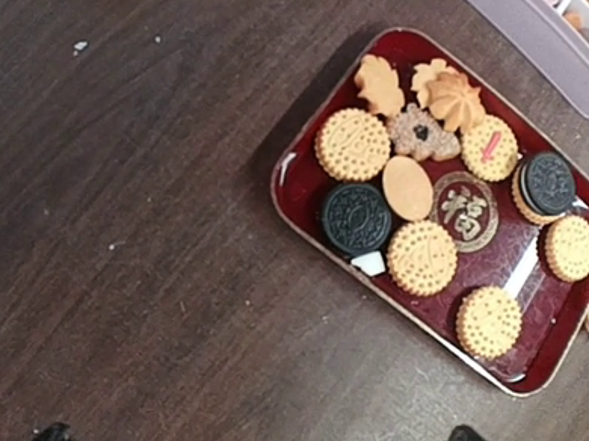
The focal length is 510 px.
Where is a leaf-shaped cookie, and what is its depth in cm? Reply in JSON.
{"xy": [378, 80], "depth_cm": 32.2}
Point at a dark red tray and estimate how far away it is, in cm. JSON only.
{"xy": [508, 262], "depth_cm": 32.3}
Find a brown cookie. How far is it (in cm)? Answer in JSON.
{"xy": [417, 135], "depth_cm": 32.4}
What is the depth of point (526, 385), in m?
0.297
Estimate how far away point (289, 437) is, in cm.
29.2
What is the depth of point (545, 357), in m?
0.305
